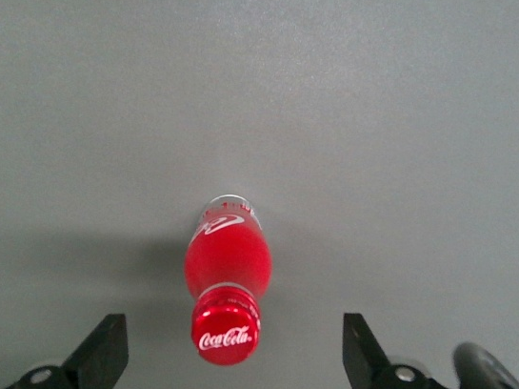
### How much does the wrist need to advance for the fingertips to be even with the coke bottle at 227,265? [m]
0.016

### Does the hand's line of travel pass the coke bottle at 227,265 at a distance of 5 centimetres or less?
yes

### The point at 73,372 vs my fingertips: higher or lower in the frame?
lower

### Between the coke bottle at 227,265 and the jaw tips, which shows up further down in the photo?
the jaw tips

